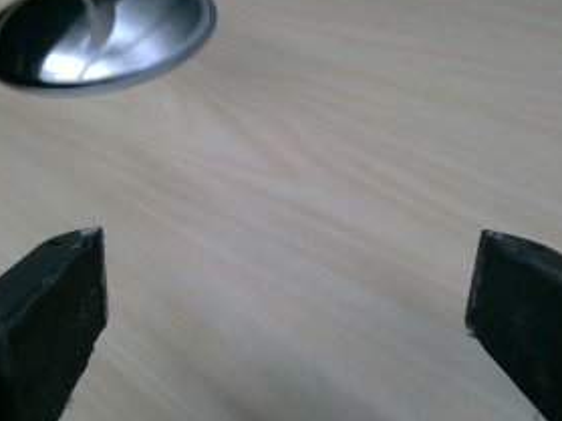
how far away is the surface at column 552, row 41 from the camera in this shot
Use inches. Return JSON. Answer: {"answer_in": 10.0}
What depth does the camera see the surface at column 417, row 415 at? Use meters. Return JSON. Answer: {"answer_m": 0.132}
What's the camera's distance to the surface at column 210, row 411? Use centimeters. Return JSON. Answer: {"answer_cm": 13.0}
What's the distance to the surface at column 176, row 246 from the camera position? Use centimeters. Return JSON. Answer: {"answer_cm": 16.7}
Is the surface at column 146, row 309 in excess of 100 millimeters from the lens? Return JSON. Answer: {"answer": true}
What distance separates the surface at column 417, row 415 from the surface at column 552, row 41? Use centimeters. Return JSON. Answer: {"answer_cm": 22.5}
